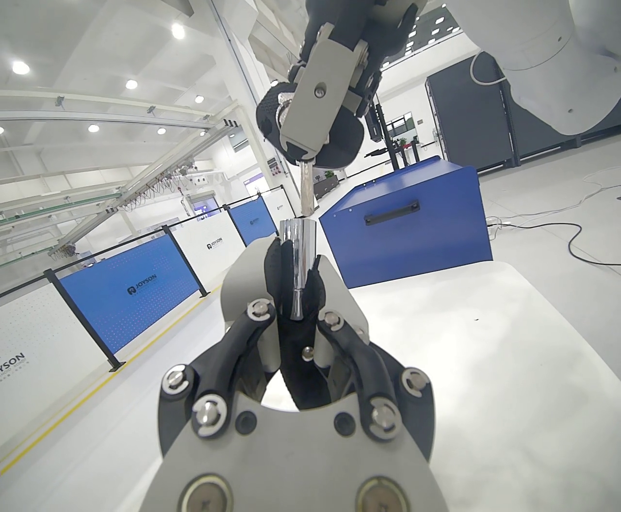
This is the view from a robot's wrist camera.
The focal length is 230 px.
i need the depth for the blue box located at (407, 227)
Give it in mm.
620 mm

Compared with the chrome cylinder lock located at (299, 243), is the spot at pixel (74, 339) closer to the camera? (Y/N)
N

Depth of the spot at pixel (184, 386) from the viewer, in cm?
7 cm

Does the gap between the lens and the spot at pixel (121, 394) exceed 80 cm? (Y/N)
Y

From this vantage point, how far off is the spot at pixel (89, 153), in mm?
4466 mm

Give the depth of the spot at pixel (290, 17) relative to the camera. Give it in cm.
473 cm

